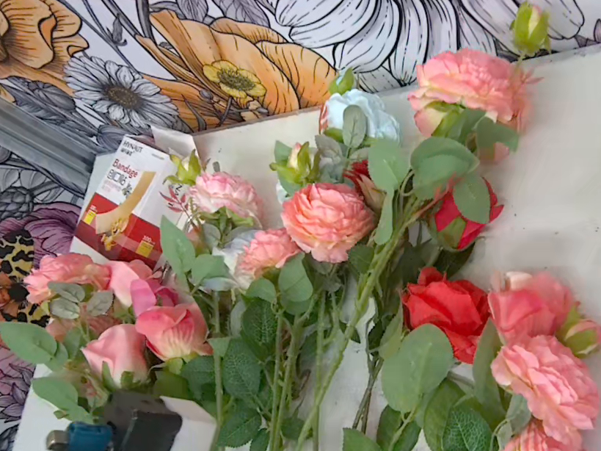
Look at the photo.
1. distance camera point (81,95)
73.9 cm
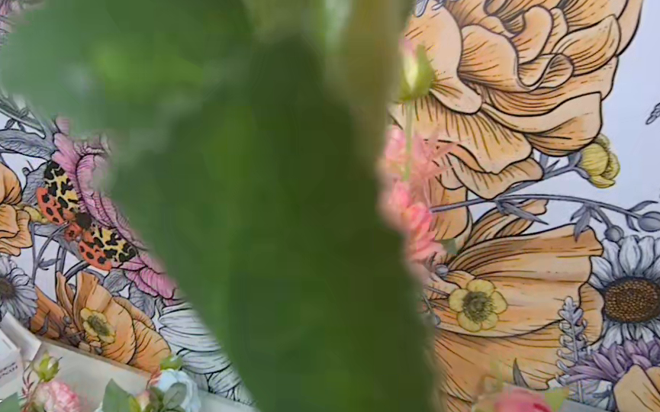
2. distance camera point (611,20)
43.6 cm
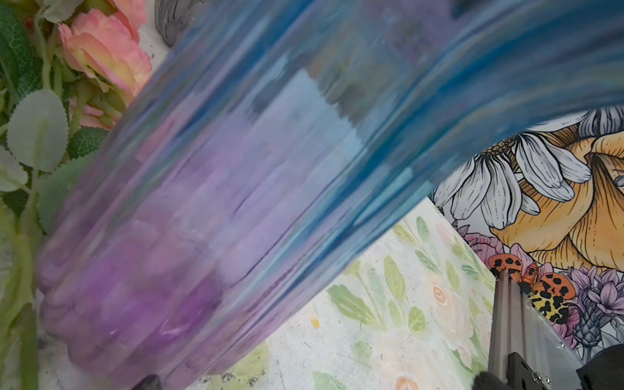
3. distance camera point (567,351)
49.6 cm
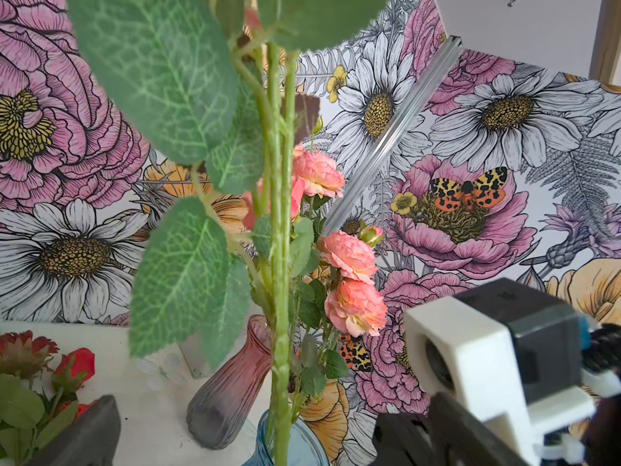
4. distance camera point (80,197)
47.5 cm
